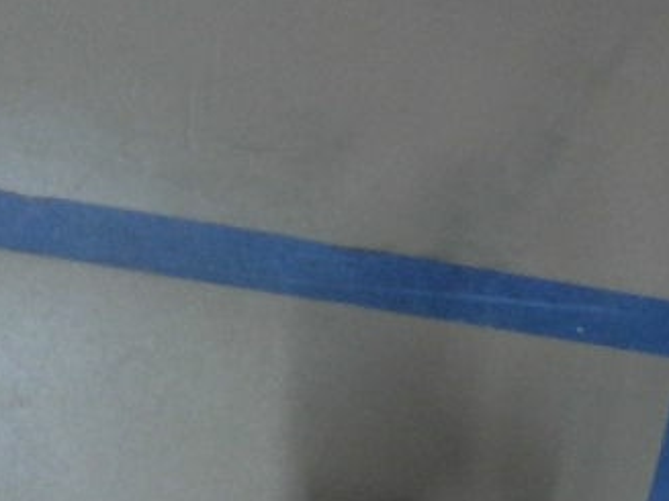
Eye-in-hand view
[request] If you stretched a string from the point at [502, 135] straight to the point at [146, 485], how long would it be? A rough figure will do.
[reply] approximately 9cm
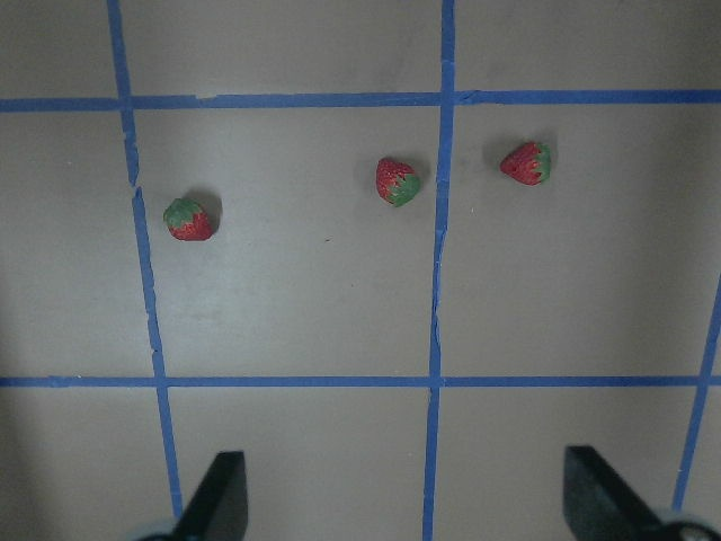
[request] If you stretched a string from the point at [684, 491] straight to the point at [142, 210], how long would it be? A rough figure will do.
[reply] approximately 56cm
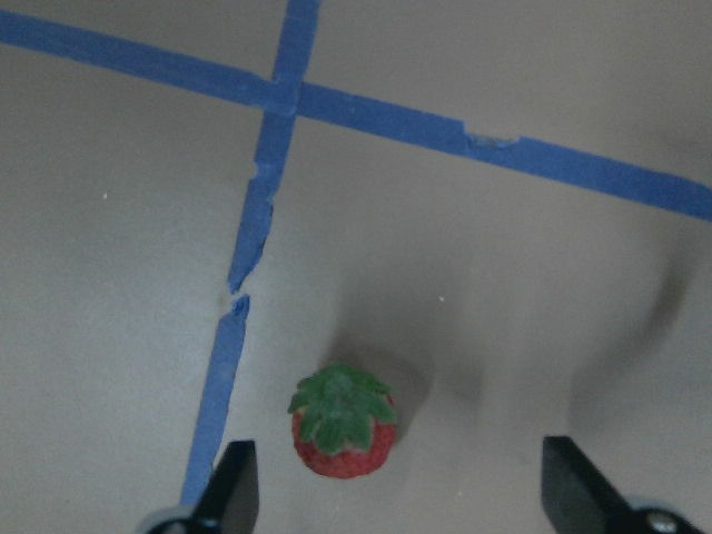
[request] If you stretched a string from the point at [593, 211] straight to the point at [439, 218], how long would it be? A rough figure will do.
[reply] approximately 4cm
